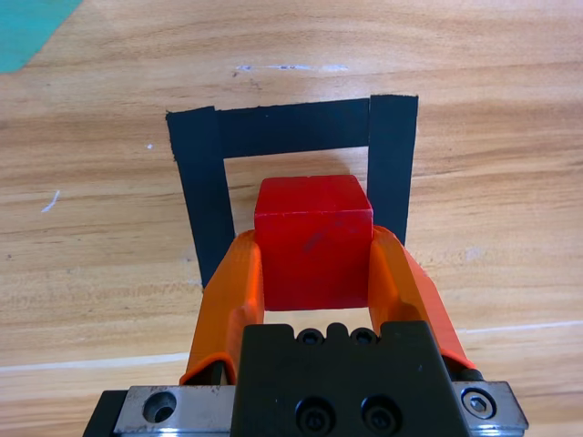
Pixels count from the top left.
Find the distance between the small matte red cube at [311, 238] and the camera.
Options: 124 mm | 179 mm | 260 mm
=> 124 mm
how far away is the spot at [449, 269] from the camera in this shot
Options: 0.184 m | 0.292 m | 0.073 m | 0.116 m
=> 0.184 m
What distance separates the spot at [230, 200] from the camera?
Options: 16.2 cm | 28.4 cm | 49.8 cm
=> 16.2 cm
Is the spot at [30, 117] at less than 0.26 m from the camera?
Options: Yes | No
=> Yes
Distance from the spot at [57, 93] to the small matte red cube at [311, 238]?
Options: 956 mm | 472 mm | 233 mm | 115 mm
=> 115 mm
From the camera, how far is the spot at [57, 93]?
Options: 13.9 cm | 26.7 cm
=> 13.9 cm
